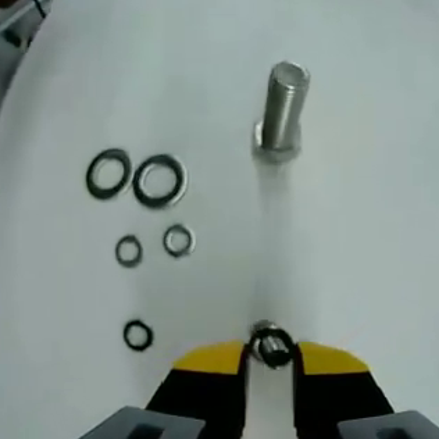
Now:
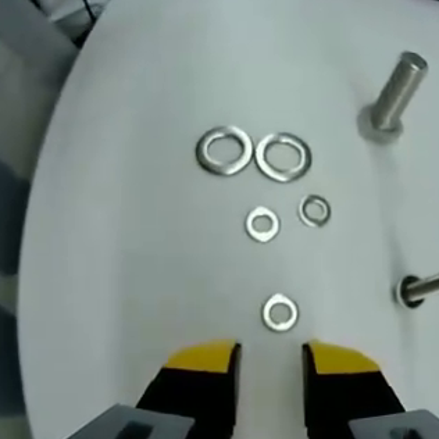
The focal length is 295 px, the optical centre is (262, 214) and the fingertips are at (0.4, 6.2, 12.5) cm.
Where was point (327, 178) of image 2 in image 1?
[198, 204]
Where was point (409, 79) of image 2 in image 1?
[287, 101]
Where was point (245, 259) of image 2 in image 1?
[113, 284]
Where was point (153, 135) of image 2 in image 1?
[58, 156]
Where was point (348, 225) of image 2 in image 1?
[211, 257]
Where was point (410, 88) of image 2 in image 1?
[293, 108]
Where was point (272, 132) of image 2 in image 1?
[153, 155]
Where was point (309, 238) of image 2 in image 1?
[168, 268]
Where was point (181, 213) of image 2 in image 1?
[69, 235]
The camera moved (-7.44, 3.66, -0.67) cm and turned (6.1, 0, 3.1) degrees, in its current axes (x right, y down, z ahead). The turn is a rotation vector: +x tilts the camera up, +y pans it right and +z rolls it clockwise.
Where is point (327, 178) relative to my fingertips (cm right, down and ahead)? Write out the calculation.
Match in image 1: (198, 204)
Lens distortion: small
Corrected for the turn = (198, 204) rotated by (-6.1, 0, -3.1) degrees = (198, 239)
Disparity in x = 198 - 327 = -129 px
Pixels from centre = 198 - 262 = -64 px
Depth = (focal length * move right - pixels from centre * move ahead) / disparity = (295 * (-7.44) - (-64) * (-0.67)) / (-129) = (-2194.8 - 42.88) / (-129) = -2237.68 / (-129) = 17.3 cm
Right of the camera = (x - centre x) * depth / focal length = (327 - 262) * 17.3 / 295 = 3.8 cm
Down from the camera = (y - centre y) * depth / focal length = (178 - 214) * 17.3 / 295 = -2.1 cm
From the fingertips = (right, down, depth) - fingertips = (3.8, -2.1, 17.3) - (0.4, 6.2, 12.5) = (3.4, -8.3, 4.8) cm
Between the fingers? no
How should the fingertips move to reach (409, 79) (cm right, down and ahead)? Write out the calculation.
Match in image 1: (287, 101)
Lens distortion: too large to triangulate
Estimated depth ~ 13.9 cm
Right of the camera ~ 8.3 cm
Down from the camera ~ -7.6 cm
From the fingertips = (right, down, depth) - fingertips = (8.3, -7.6, 13.9) - (0.4, 6.2, 12.5) = (7.9, -13.8, 1.4) cm
Between the fingers? no
